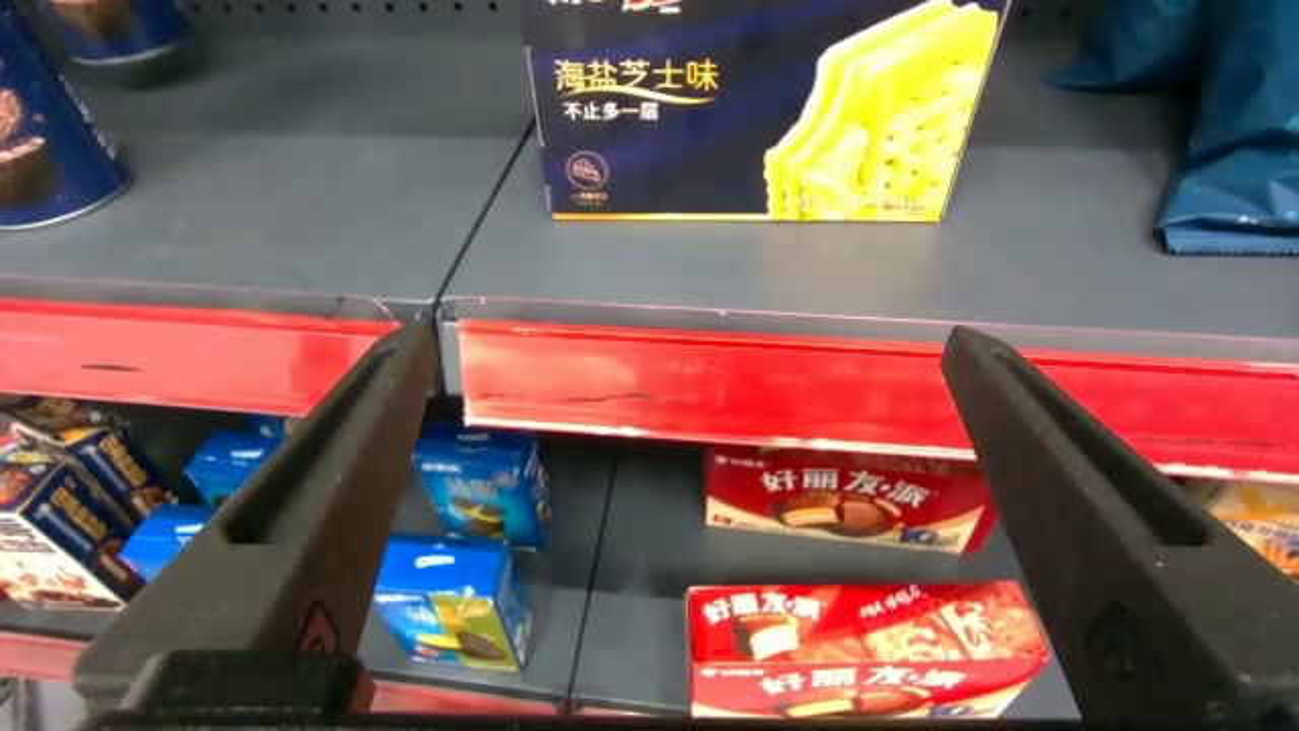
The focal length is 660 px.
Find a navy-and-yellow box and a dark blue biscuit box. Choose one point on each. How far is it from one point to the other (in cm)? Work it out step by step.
Navy-and-yellow box: at (737, 110), depth: about 27.8 cm
Dark blue biscuit box: at (65, 528), depth: about 56.0 cm
Gap in the image plane: about 58.8 cm
Depth gap = 56.0 - 27.8 = 28.2 cm
Straight-line distance = sqrt(gap in the image plane^2 + depth gap^2) = sqrt(58.8^2 + 28.2^2) = 65.2 cm
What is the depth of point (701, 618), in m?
0.50
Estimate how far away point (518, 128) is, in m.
0.36
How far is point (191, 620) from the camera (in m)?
0.07
